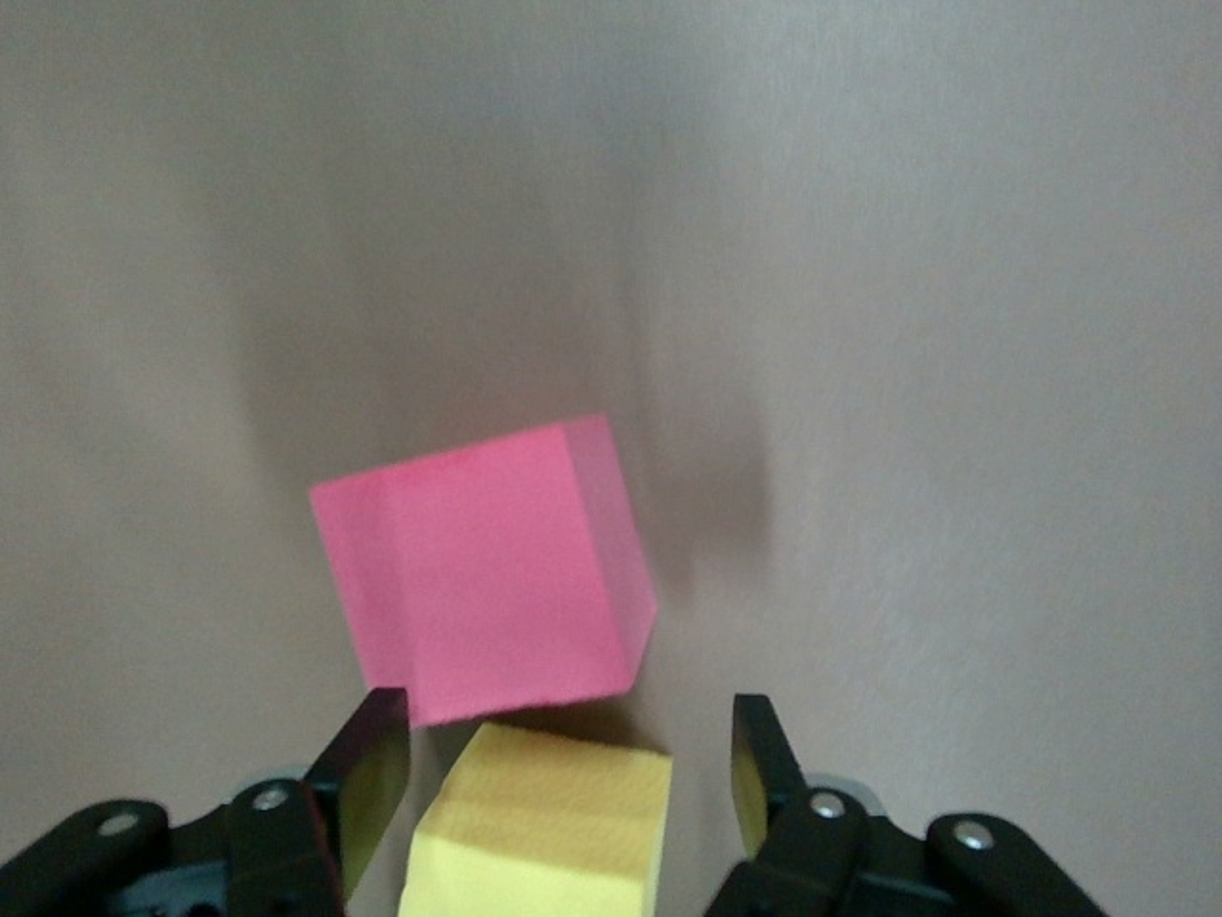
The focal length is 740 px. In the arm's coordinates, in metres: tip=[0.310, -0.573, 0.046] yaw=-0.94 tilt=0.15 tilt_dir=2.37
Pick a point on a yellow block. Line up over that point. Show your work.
Yellow block: pixel (545, 826)
Spot straight below the gripper: (610, 655)
Gap right in the picture ≈ -0.009 m
Gap up in the picture ≈ -0.024 m
Picture right, in the arm's axes = (cos(yaw), sin(yaw)) = (cos(-0.94), sin(-0.94)) = (0.590, -0.808)
Picture up, in the arm's axes = (-sin(yaw), cos(yaw)) = (0.808, 0.590)
Move = gap right · picture right + gap up · picture up = -0.009 · (0.590, -0.808) + (-0.024) · (0.808, 0.590) = (-0.025, -0.007) m
Target = tip + move = (0.310, -0.573) + (-0.025, -0.007) = (0.285, -0.580) m
Distance to move = √((-0.025)² + (-0.007)²) = 0.026 m
Lined up before the move (within 0.02 m)? 0.026 ≥ 0.02, so no
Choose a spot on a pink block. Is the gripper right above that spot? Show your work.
Pink block: pixel (489, 568)
Spot straight below the gripper: (610, 655)
Gap right in the picture ≈ -0.017 m
Gap up in the picture ≈ 0.042 m
Picture right, in the arm's axes = (cos(yaw), sin(yaw)) = (cos(-0.94), sin(-0.94)) = (0.590, -0.808)
Picture up, in the arm's axes = (-sin(yaw), cos(yaw)) = (0.808, 0.590)
Move = gap right · picture right + gap up · picture up = -0.017 · (0.590, -0.808) + 0.042 · (0.808, 0.590) = (0.024, 0.039) m
Target = tip + move = (0.310, -0.573) + (0.024, 0.039) = (0.334, -0.534) m
Distance to move = √(0.024² + 0.039²) = 0.046 m
Lined up (within 0.02 m)? 0.046 ≥ 0.02, so no
